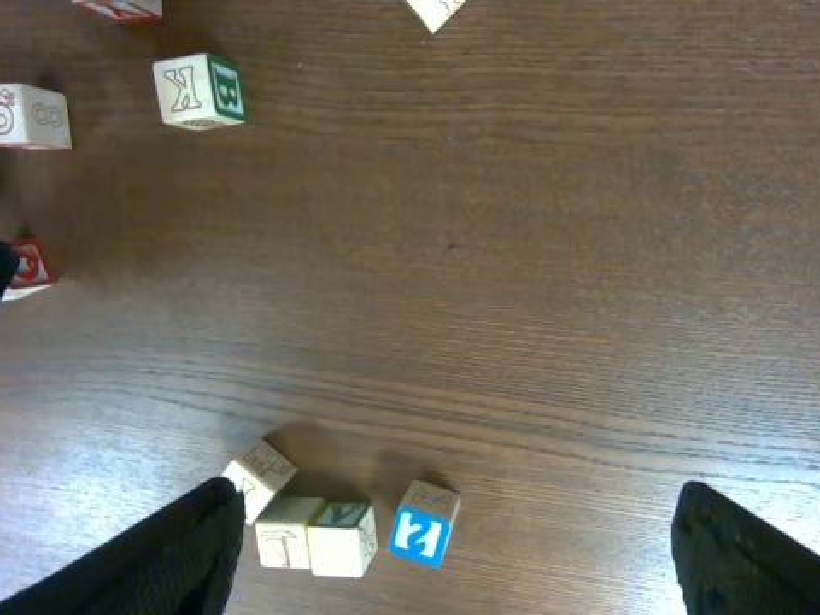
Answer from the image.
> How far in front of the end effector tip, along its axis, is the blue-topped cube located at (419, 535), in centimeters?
14.6 cm from the fingertips.
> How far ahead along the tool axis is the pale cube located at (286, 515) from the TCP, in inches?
6.6 in in the pointing direction.
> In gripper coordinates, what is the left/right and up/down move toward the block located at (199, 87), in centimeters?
The gripper should go 13.0 cm to the left and 5.6 cm up.
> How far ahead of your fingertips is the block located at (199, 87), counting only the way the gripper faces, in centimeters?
It's 22.4 cm.
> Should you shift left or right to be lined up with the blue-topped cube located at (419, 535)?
Left, as far as I can tell.
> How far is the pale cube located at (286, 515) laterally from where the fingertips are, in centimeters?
9.9 cm to the left, approximately.
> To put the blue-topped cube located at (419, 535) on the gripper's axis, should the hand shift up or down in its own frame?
Move down.
